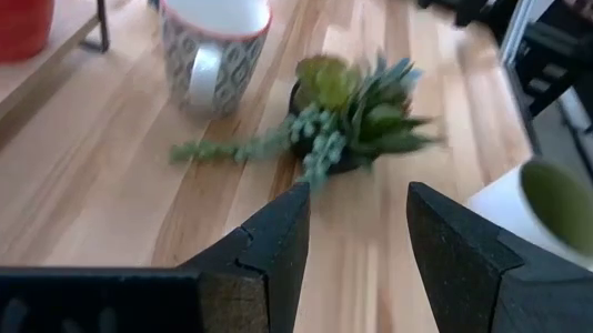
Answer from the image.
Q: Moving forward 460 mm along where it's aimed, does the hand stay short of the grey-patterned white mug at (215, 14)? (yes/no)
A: No
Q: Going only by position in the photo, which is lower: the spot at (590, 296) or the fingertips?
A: The spot at (590, 296) is lower in the photo.
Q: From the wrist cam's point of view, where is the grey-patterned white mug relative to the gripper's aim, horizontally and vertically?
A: Needs 103 mm to the left and 49 mm up to point at the grey-patterned white mug.
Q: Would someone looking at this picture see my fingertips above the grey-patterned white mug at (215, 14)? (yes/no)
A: No.
